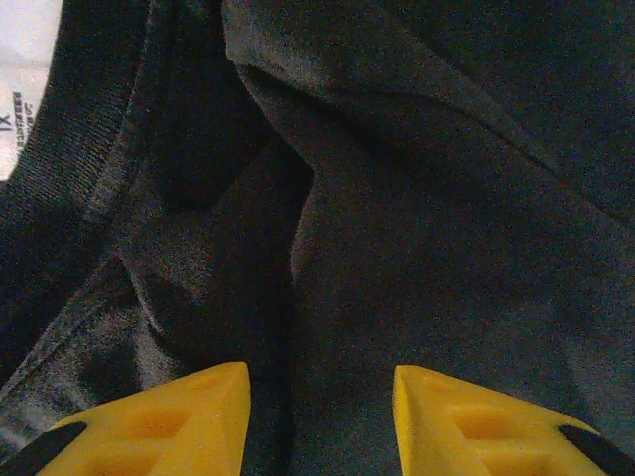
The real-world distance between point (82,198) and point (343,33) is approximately 3.3 inches.
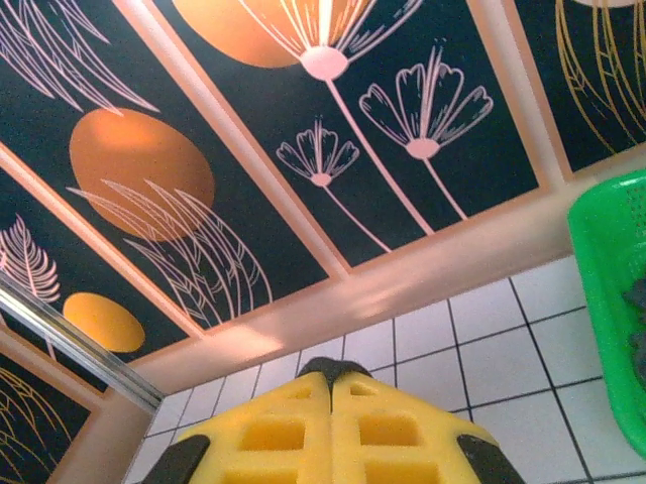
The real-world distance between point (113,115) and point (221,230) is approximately 9.0 inches.
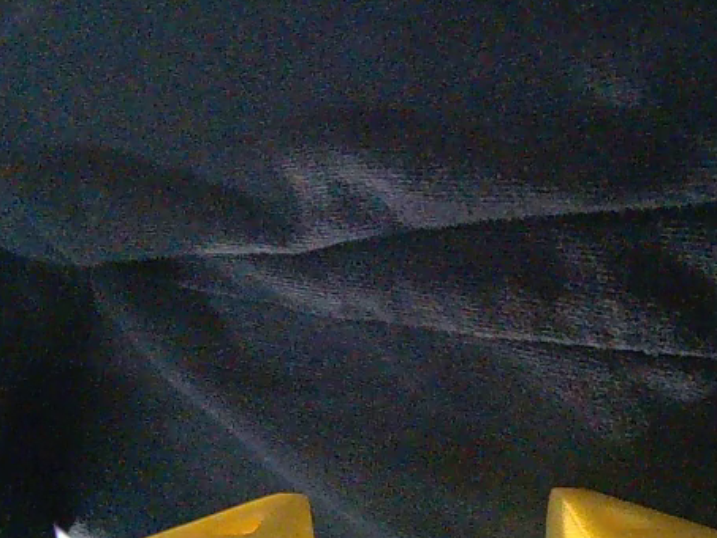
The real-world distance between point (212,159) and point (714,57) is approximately 3.1 inches.
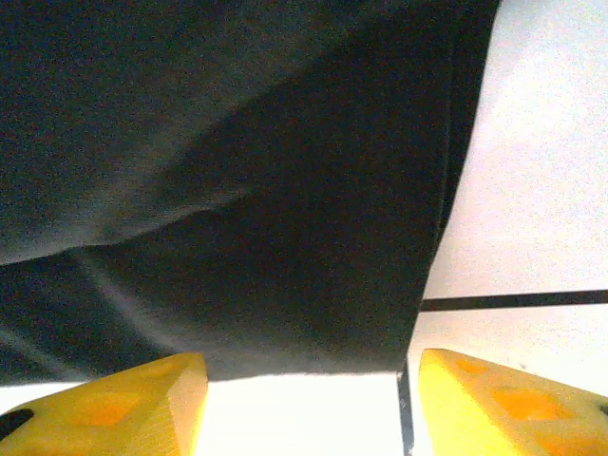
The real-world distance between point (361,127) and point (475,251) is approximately 2.0 inches.
